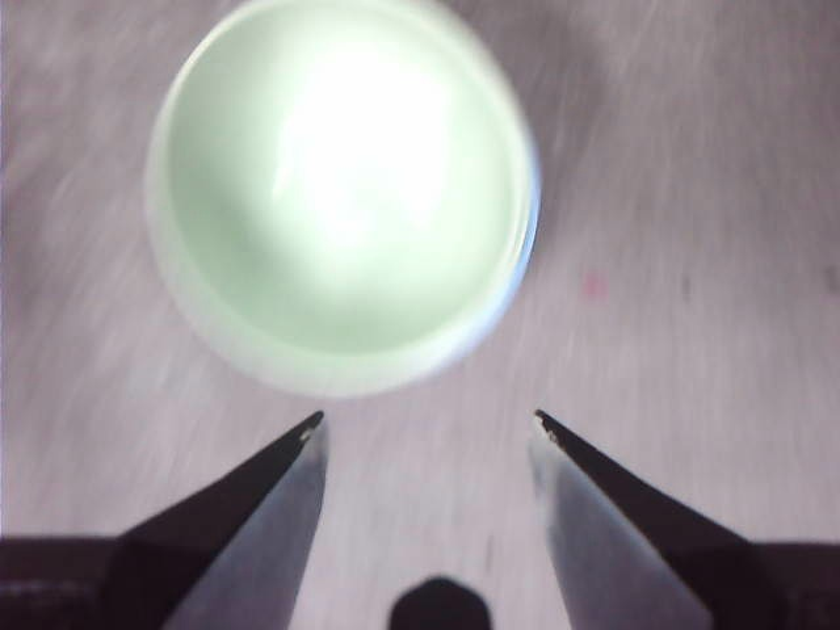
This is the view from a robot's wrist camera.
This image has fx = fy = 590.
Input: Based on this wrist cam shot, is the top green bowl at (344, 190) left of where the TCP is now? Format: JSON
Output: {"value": true}
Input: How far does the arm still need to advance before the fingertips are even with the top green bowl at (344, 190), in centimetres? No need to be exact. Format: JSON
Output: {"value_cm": 17}
